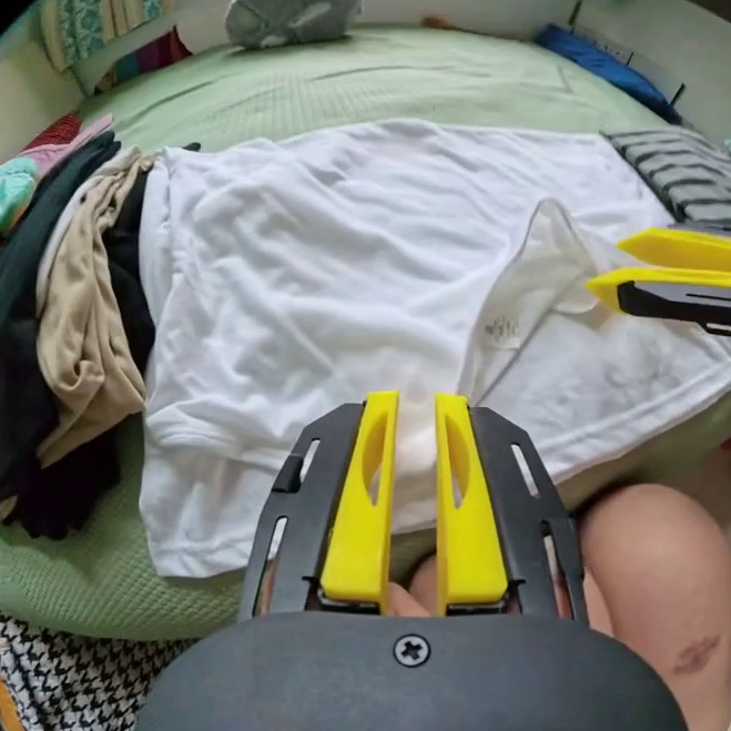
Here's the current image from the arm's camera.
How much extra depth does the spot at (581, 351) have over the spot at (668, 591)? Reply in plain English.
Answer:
Estimated 3.8 inches.
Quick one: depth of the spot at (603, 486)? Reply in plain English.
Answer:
About 6.9 inches.
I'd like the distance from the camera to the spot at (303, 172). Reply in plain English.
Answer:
About 9.3 inches from the camera.
